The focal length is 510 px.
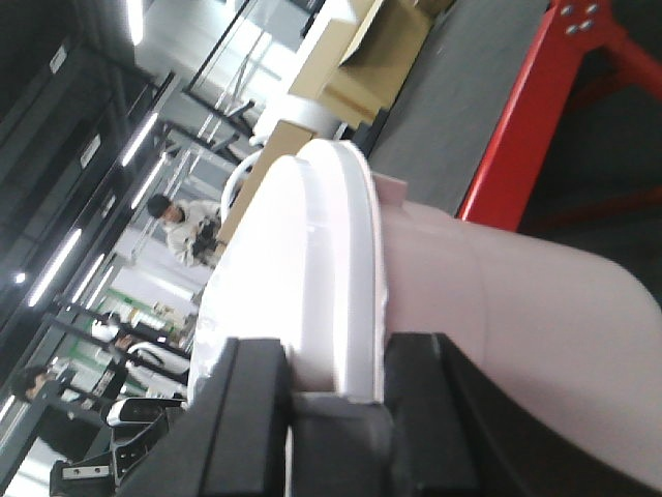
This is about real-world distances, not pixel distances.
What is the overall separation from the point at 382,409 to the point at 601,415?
0.267ft

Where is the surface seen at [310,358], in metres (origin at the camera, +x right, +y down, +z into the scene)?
(-0.004, 0.027, 0.111)

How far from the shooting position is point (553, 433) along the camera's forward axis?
7.8 cm

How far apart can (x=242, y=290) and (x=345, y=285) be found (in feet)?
0.29

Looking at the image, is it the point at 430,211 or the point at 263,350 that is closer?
the point at 263,350

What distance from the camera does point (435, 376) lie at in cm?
9.3

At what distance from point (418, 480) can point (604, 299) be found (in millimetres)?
120

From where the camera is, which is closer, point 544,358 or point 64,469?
point 544,358

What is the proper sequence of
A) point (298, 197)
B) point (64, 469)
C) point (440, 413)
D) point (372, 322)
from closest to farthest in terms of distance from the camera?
point (440, 413) < point (372, 322) < point (298, 197) < point (64, 469)

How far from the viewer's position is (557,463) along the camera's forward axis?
0.07 meters

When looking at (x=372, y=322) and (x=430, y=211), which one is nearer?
(x=372, y=322)

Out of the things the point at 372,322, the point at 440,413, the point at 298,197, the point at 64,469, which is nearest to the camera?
the point at 440,413

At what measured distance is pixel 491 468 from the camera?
0.07m

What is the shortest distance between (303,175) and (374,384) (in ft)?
0.24

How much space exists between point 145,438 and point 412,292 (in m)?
0.37

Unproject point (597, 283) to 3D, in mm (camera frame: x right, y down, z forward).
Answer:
(87, 17, 170)

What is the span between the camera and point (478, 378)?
91 mm

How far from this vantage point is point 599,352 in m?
0.15

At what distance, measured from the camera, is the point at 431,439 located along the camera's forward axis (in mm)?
78

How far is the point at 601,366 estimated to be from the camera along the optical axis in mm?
148

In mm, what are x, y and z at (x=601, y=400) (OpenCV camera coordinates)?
(75, 47, 145)

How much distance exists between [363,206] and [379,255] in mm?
16

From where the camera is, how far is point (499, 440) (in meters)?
0.07
